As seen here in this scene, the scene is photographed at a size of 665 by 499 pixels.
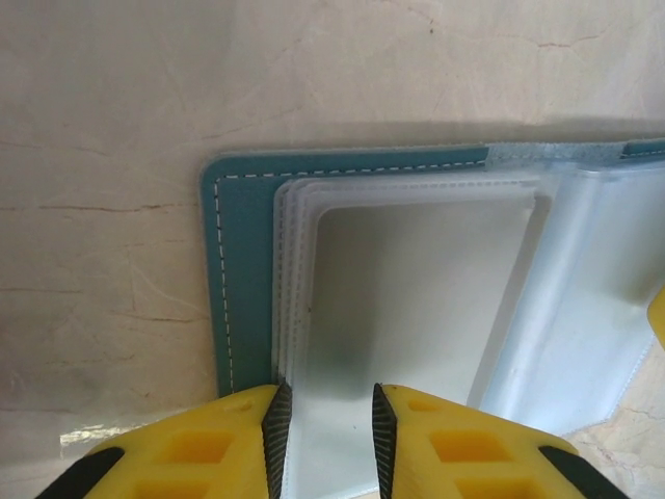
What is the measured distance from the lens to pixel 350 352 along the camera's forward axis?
9.1 cm

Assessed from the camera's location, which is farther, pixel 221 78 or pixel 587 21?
pixel 587 21

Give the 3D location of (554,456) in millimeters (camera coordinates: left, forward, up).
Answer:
(-33, 59, -30)

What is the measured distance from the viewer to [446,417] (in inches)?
2.82

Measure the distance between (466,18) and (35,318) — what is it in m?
0.093

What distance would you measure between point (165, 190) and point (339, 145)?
1.26 inches

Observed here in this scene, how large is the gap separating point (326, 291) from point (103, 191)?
43 mm

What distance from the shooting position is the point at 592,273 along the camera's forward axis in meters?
0.110

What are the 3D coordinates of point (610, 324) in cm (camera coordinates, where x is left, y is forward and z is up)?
(-8.9, 12.6, -2.3)

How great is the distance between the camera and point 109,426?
0.083 metres

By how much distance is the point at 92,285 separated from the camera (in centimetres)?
7.0

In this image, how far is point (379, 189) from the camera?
0.077 meters

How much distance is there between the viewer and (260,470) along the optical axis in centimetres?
6.7

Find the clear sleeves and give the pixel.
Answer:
(416, 291)

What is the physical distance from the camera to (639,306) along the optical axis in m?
0.127

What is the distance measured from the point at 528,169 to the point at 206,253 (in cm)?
7.0
